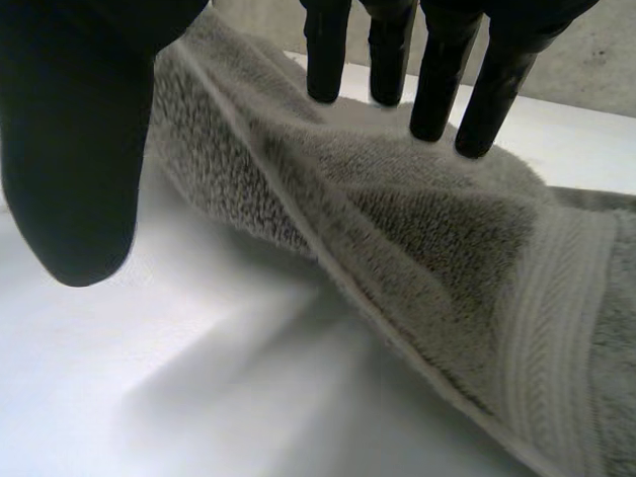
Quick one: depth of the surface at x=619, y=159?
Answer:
about 500 millimeters
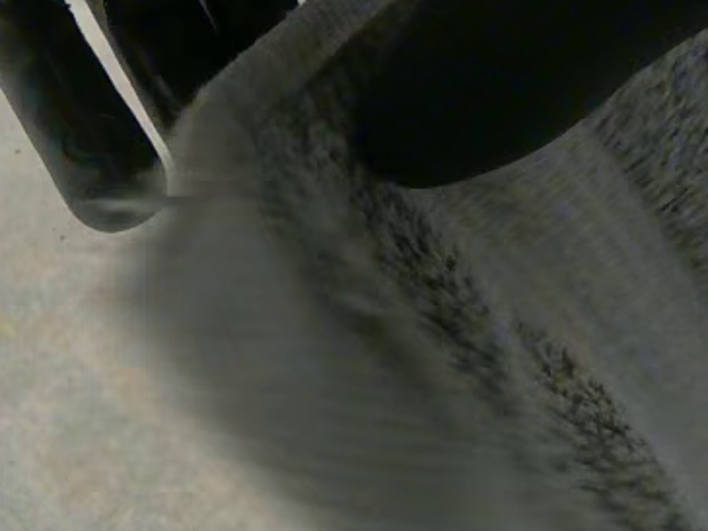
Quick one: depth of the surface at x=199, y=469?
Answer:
about 688 millimeters
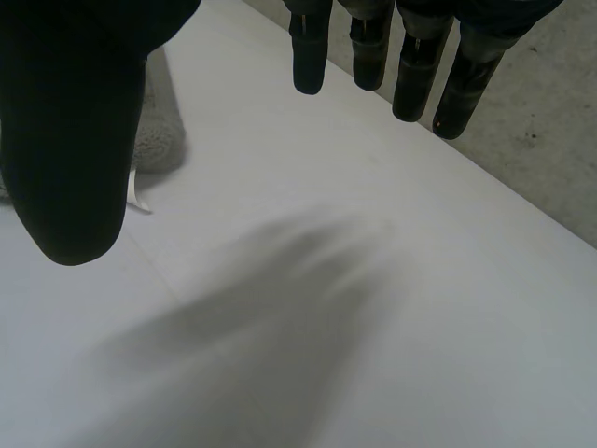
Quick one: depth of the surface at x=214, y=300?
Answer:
about 315 millimeters
